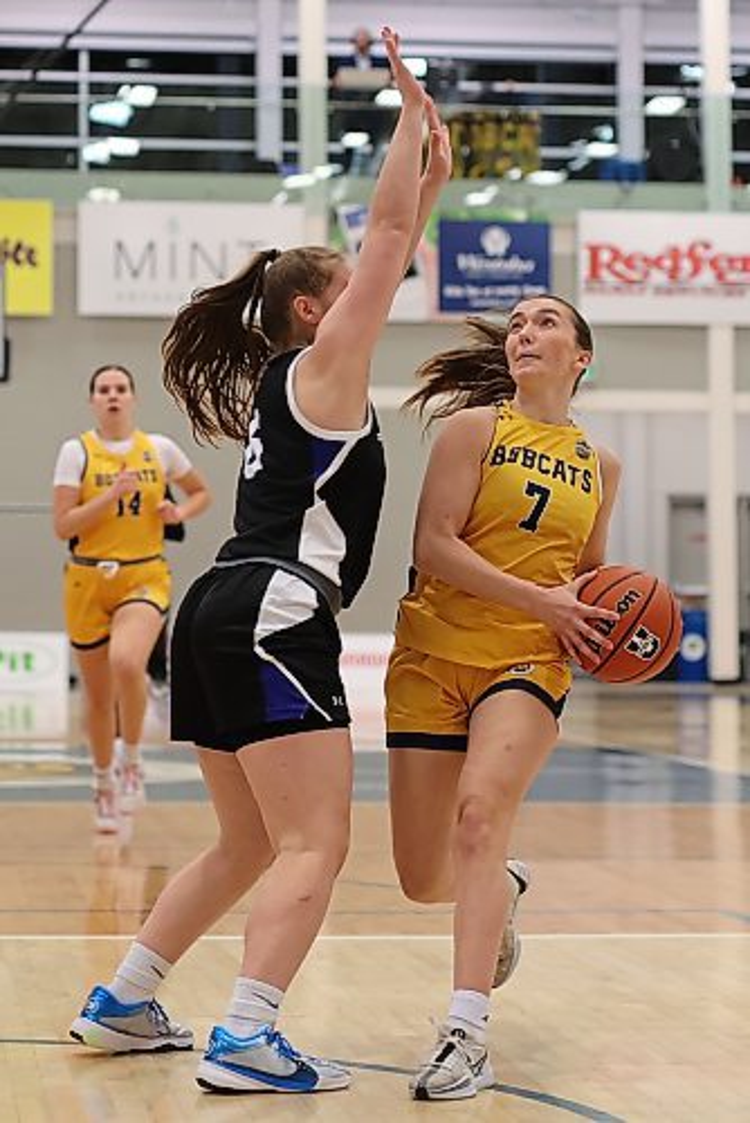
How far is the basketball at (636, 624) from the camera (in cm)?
454.7
